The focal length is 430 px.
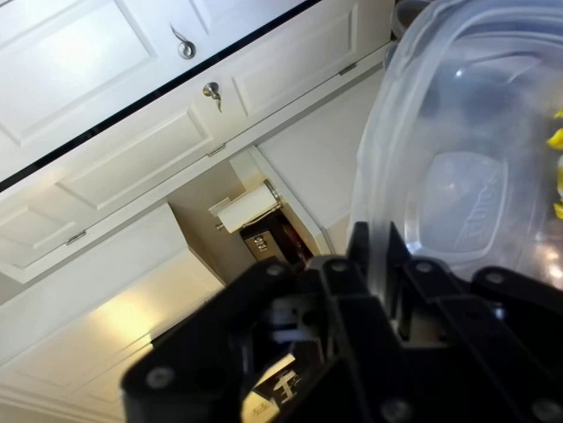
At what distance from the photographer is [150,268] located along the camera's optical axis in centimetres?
181.4

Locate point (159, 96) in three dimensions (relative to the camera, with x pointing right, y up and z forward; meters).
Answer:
(-0.410, 0.386, 1.464)

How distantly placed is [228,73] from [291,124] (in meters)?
0.488

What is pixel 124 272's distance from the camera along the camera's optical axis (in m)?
1.842

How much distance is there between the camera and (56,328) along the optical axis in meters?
1.791

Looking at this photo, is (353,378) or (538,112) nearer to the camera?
(353,378)

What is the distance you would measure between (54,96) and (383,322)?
1398 mm

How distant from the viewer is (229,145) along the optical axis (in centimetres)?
179.1

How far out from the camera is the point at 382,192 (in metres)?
0.155

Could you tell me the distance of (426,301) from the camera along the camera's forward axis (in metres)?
0.109

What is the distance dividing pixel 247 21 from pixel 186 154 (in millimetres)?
584

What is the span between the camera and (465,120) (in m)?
0.205

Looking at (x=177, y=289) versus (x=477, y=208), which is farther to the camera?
(x=177, y=289)

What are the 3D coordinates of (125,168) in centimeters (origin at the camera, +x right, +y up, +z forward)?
(-58.4, 16.1, 163.2)

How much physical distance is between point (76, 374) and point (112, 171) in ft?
3.427

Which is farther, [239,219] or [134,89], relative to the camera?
[239,219]

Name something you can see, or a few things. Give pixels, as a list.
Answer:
- clear bowl [462,194]

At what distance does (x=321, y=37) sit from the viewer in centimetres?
158.3
